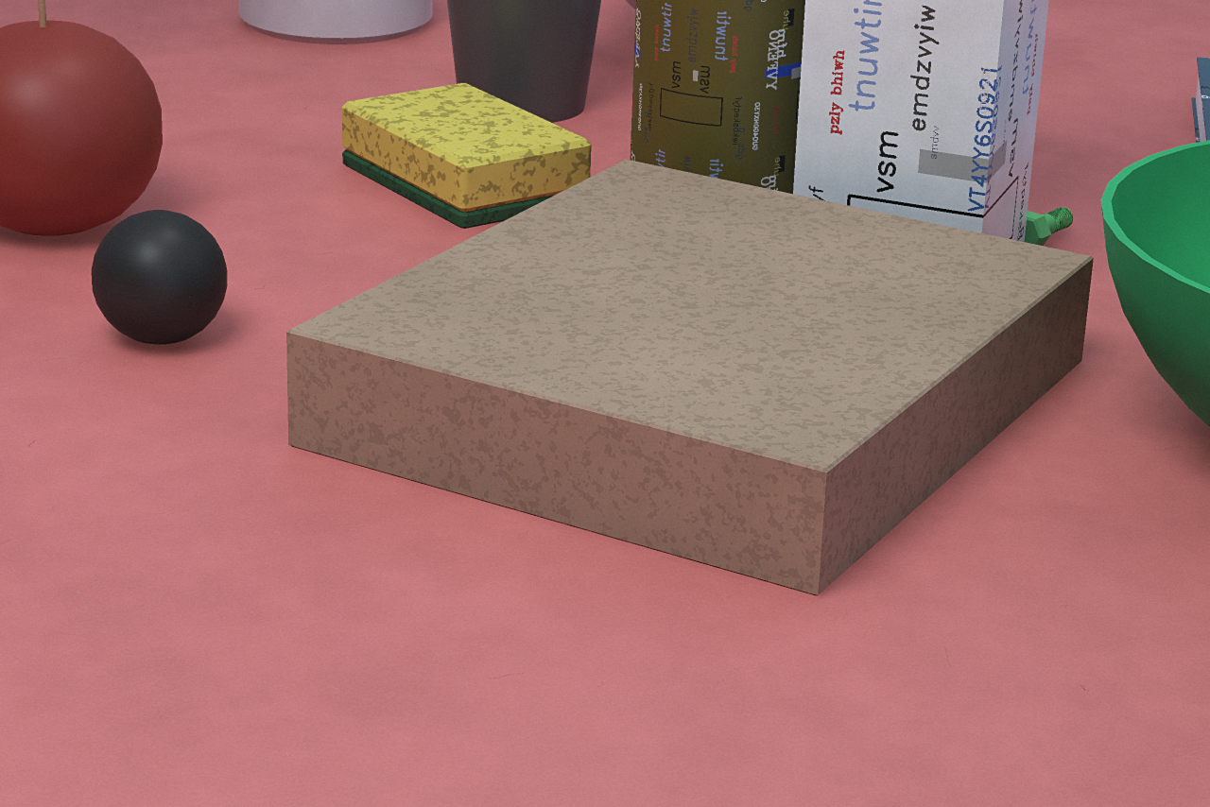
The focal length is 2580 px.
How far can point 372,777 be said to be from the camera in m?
0.59

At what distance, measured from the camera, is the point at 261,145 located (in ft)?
3.34

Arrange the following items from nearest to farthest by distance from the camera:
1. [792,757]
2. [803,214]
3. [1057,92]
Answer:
[792,757]
[803,214]
[1057,92]

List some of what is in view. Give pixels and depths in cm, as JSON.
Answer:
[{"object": "box", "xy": [695, 367], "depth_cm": 72.5}, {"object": "bolt", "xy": [1046, 225], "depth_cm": 93.2}]

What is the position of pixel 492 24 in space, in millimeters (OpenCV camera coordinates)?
(-45, -153, 1037)

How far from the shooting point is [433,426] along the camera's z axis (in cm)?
72.6

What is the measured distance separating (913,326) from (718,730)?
18.8 cm

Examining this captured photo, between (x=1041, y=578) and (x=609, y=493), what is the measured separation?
119mm

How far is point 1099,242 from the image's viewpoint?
945 mm

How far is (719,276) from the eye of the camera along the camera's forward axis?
79.3 centimetres

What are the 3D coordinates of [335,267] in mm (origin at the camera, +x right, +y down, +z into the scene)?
(-94, -47, 895)

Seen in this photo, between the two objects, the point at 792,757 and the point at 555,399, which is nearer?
the point at 792,757

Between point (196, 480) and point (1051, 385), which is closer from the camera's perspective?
point (196, 480)

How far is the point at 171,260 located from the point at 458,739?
0.25 meters

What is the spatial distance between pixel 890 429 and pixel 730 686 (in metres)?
0.10

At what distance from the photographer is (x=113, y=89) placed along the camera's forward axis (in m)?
0.89

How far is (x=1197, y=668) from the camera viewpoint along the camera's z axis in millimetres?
650

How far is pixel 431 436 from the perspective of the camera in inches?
28.62
